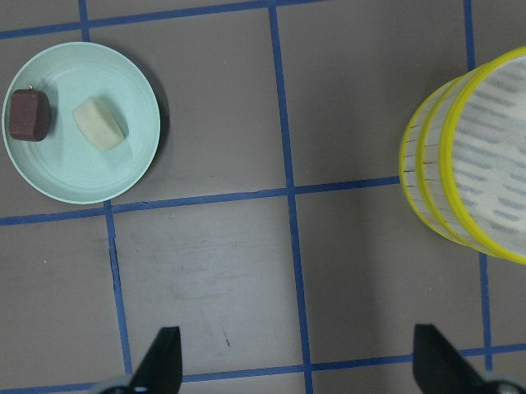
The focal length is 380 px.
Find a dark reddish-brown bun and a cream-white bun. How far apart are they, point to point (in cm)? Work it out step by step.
Dark reddish-brown bun: pixel (29, 116), depth ≈ 45.2 cm
Cream-white bun: pixel (99, 125), depth ≈ 45.4 cm
Difference across the image ≈ 8.4 cm
Depth difference = 45.4 - 45.2 = 0.2 cm
Total distance = sqrt(difference across the image^2 + depth difference^2) = sqrt(8.4^2 + 0.2^2) = 8.4 cm
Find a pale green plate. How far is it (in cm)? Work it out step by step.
Position in the image: (82, 177)
Edges: (81, 42), (81, 203)
Size in pixels = 203 - 42 = 161 px
Actual size ≈ 19.9 cm
Distance = focal length * actual size / size in pixels = 380 * 19.9 / 161 = 47.0 cm
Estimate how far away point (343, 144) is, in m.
0.487
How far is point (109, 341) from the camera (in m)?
0.511
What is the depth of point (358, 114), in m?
0.485
